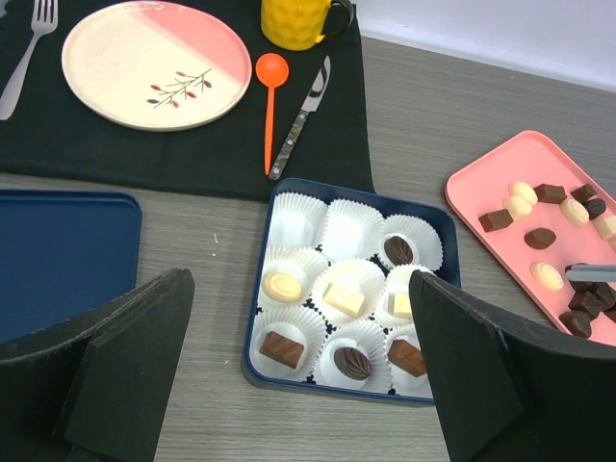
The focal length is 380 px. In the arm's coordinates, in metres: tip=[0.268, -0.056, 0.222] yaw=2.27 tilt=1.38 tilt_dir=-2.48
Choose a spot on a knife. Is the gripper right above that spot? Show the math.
Knife: at (320, 86)
Spot straight below the gripper: (256, 363)
Error right in the image: about 0.061 m
Error up in the image: about 0.345 m
Image right, in the arm's axes = (cos(yaw), sin(yaw)) = (cos(2.27), sin(2.27)) = (-0.644, 0.765)
Image up, in the arm's axes = (-sin(yaw), cos(yaw)) = (-0.765, -0.644)
Move = error right * image right + error up * image up = 0.061 * (-0.644, 0.765) + 0.345 * (-0.765, -0.644) = (-0.303, -0.176) m
Goal = tip + move = (0.268, -0.056) + (-0.303, -0.176) = (-0.035, -0.232) m
Distance to move = sqrt((-0.303)^2 + (-0.176)^2) = 0.350 m
Lined up (within 0.02 m)? 0.350 >= 0.02, so no
